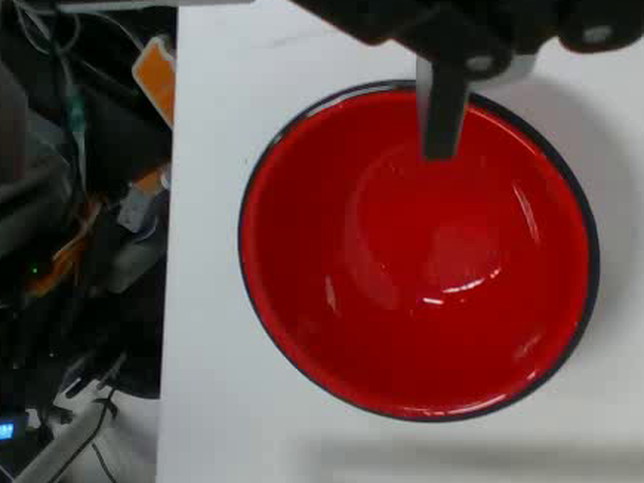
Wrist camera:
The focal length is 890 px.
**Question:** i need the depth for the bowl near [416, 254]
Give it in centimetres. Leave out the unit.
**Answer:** 42.5

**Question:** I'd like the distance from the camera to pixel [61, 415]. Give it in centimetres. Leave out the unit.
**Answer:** 122.4

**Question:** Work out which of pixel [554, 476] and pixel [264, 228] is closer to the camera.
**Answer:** pixel [264, 228]

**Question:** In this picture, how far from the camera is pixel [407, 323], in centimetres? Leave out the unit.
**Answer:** 42.5

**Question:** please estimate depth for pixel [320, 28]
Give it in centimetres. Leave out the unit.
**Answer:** 41.1

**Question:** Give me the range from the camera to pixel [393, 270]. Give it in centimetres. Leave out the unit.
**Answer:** 43.0

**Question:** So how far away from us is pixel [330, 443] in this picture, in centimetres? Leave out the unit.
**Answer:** 48.5

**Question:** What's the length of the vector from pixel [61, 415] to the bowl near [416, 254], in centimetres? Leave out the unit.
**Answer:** 91.8

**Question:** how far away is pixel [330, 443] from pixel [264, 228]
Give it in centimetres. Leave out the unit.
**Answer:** 15.2

